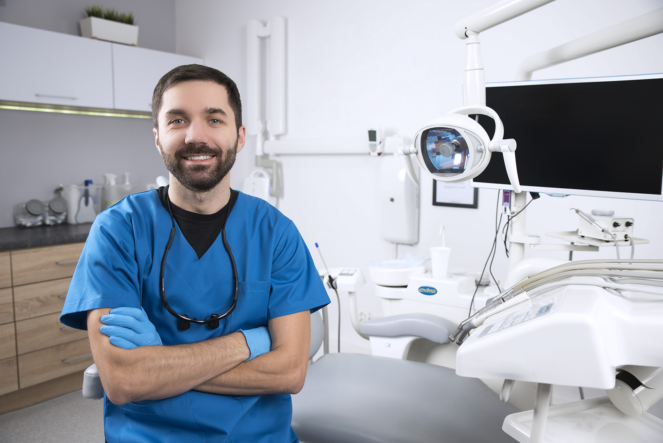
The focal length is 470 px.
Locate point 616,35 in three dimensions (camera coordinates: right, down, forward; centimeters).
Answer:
(63, -41, 104)

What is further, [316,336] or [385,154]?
[385,154]

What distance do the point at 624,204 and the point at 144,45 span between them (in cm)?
312

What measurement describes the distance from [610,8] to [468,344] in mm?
1778

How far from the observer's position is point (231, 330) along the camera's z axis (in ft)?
3.66

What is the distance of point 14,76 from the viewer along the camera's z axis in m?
2.42

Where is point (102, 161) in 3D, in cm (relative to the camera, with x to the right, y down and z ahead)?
(-152, -40, 309)

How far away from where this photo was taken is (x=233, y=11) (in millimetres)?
3197

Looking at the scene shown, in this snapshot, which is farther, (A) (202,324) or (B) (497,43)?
(B) (497,43)

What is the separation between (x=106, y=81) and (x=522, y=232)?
2484 millimetres

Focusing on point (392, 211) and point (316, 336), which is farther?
point (392, 211)

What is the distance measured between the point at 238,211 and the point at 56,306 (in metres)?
1.70

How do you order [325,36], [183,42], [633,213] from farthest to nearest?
[183,42], [325,36], [633,213]

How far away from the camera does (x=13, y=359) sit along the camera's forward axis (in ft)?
7.28

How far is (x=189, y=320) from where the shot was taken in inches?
41.0

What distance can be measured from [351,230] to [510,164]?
1.89 meters

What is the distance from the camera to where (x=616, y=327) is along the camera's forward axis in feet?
2.29

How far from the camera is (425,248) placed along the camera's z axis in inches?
99.9

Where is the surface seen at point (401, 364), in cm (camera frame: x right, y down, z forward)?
(23, 47, 152)

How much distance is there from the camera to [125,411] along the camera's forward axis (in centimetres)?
102

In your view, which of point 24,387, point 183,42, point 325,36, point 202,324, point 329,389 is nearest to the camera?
point 202,324

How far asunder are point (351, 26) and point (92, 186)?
1882mm

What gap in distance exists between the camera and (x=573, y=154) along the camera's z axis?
129 centimetres
